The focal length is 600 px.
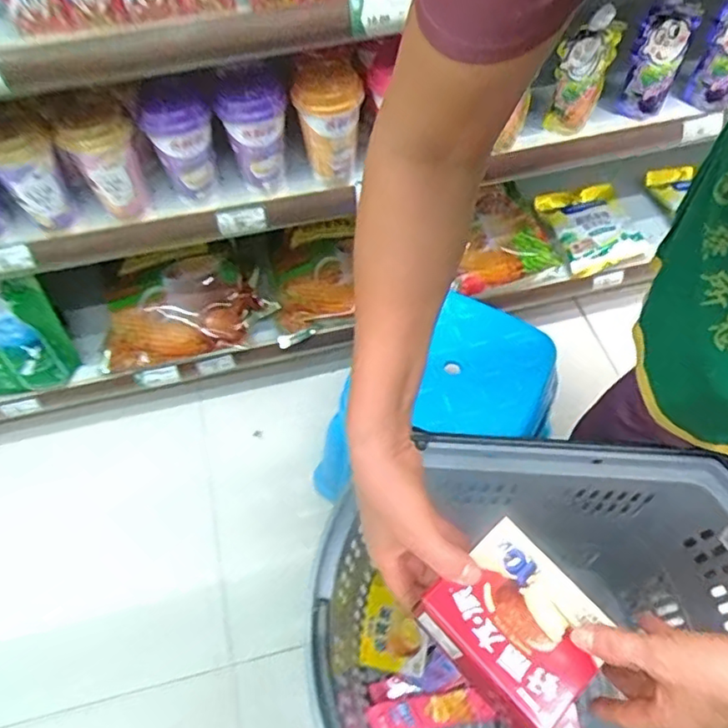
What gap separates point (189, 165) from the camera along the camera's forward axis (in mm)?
711

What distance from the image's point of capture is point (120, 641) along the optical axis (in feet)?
3.039

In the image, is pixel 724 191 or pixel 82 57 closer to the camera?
pixel 724 191

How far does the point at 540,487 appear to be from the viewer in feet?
2.366

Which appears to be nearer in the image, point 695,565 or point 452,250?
point 452,250

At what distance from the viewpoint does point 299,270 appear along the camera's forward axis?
107.5 centimetres

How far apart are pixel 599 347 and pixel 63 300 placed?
1041mm

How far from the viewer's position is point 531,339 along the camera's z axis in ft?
2.830

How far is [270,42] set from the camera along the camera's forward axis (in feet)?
1.869

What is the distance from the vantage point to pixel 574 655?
38.2 cm

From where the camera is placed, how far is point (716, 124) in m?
0.857

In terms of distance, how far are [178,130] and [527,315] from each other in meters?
0.821

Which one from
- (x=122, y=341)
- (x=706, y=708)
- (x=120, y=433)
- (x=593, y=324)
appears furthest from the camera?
(x=593, y=324)

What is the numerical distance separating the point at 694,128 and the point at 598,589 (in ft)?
2.290

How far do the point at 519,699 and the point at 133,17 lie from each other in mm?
646

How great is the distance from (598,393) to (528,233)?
1.301 ft

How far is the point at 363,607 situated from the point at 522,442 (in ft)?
1.032

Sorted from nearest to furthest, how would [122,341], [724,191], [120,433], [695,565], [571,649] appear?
1. [571,649]
2. [724,191]
3. [695,565]
4. [122,341]
5. [120,433]

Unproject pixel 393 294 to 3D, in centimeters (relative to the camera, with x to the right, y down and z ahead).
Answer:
(2.0, -4.7, 40.1)

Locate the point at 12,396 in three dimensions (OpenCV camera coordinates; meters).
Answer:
(-0.564, 0.051, 0.959)

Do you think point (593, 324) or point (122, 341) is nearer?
point (122, 341)

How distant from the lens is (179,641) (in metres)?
0.926

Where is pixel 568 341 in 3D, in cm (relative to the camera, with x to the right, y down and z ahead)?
(43.4, -4.9, 127.2)
